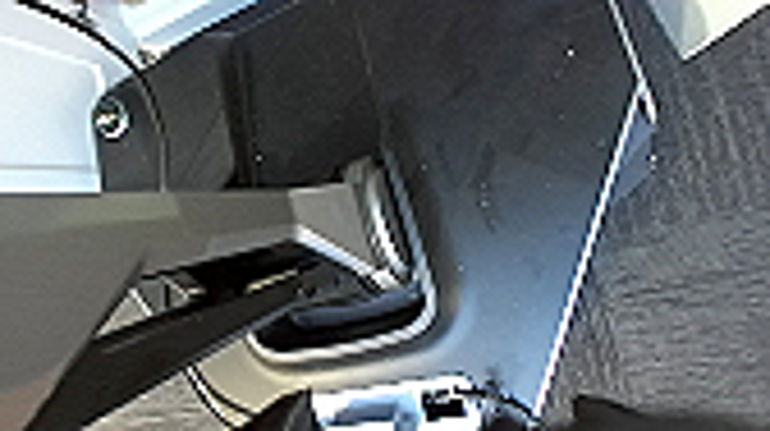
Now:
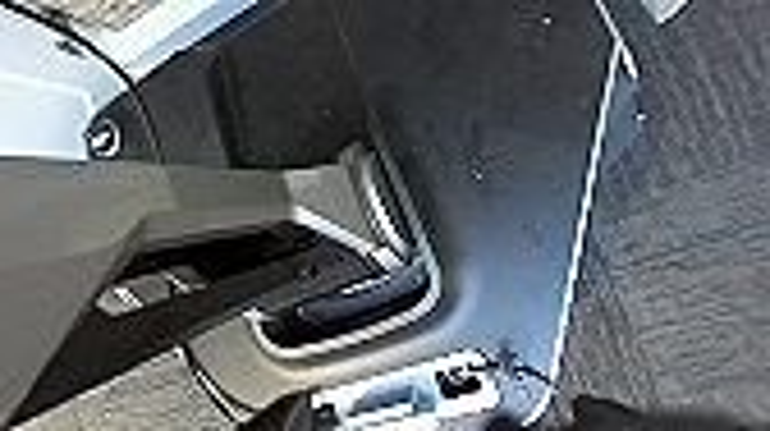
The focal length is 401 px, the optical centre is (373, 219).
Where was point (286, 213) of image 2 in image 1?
[288, 232]
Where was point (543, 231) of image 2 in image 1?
[543, 266]
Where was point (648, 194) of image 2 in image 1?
[652, 229]
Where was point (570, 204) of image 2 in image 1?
[575, 241]
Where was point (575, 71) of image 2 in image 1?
[594, 107]
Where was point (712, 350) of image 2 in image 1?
[695, 389]
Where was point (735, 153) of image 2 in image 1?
[744, 197]
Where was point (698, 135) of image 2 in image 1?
[709, 175]
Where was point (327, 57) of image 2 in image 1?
[344, 61]
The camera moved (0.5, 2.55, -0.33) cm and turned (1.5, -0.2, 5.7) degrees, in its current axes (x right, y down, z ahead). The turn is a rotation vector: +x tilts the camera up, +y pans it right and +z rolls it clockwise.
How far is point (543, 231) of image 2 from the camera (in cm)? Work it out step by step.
Match in image 1: (543, 266)
Lens distortion: small
With the camera's turn undone = (543, 266) rotated by (-1.5, 0.2, -5.7) degrees = (550, 259)
Parallax in y = 259 - 231 = 28 px
Pixels from centre = 259 - 219 = 40 px
Depth = (focal length * move down - pixels from centre * move ahead) / parallax = (401 * 2.55 - 40 * (-0.33)) / 28 = (1022.55 - (-13.2)) / 28 = 1035.75 / 28 = 37.0 cm
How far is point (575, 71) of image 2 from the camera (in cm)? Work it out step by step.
Match in image 1: (594, 107)
Lens distortion: small
With the camera's turn undone = (594, 107) rotated by (-1.5, 0.2, -5.7) degrees = (582, 97)
Parallax in y = 97 - 71 = 26 px
Pixels from centre = 97 - 219 = -122 px
Depth = (focal length * move down - pixels from centre * move ahead) / parallax = (401 * 2.55 - (-122) * (-0.33)) / 26 = (1022.55 - 40.26) / 26 = 982.29 / 26 = 37.8 cm
